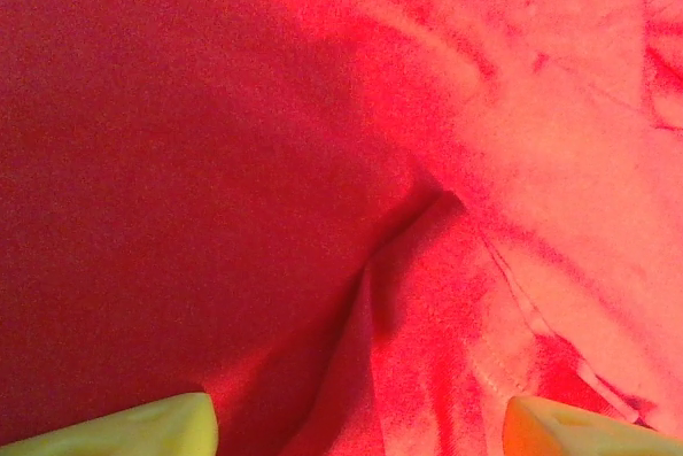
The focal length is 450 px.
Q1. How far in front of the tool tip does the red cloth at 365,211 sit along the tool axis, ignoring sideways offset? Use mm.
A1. 33 millimetres

